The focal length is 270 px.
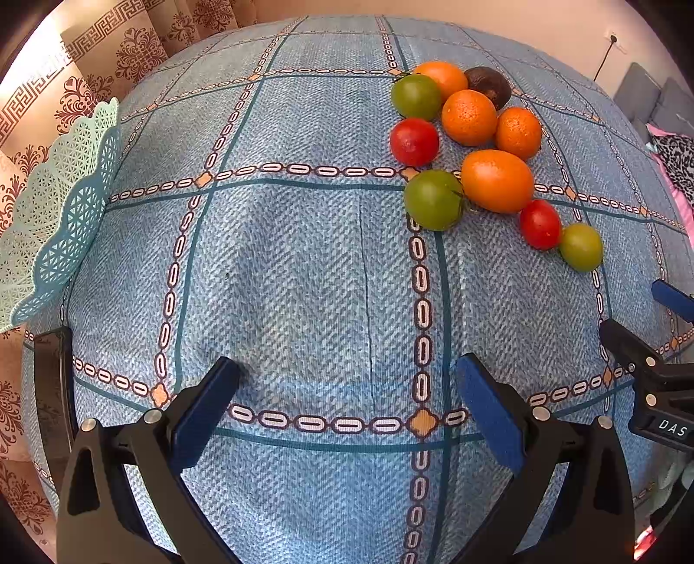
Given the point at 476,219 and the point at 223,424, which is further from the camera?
the point at 476,219

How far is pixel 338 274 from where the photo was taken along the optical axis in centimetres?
12.2

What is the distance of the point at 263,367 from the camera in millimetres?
109

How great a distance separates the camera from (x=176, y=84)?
19.6 cm

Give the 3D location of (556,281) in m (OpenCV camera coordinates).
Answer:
(0.119, -0.002, 0.114)

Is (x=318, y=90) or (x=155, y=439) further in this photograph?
(x=318, y=90)

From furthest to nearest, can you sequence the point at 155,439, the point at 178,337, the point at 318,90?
the point at 318,90 → the point at 178,337 → the point at 155,439

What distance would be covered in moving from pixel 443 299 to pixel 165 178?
19.2 cm

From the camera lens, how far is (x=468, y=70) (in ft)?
0.454

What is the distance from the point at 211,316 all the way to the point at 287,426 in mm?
61

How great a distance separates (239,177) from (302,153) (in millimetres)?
39

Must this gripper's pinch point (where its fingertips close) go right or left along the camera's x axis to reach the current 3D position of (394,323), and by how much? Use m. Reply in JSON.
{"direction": "right", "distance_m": 0.022}

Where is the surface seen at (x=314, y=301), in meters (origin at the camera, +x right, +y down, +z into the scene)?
(-0.013, 0.008, 0.119)

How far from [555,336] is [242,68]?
335 millimetres

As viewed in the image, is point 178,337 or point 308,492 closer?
point 308,492

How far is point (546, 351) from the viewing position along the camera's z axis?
10.5 centimetres

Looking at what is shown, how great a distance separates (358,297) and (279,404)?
0.193ft

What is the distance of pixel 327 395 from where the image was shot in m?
0.105

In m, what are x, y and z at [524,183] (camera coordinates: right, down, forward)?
(0.090, -0.050, 0.104)

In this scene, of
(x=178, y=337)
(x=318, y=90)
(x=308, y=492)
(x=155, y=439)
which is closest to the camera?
(x=155, y=439)

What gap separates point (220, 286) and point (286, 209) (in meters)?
0.051

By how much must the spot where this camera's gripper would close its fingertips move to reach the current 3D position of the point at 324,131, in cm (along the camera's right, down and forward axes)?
(-1.2, -13.3, 2.0)

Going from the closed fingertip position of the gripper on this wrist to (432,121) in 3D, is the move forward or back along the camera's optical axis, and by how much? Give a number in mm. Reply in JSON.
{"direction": "forward", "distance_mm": 24}

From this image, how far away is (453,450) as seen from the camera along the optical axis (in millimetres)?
94

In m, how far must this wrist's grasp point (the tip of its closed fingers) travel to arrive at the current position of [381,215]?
0.072

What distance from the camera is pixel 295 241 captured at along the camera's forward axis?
128mm

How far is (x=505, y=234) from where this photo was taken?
0.126 meters
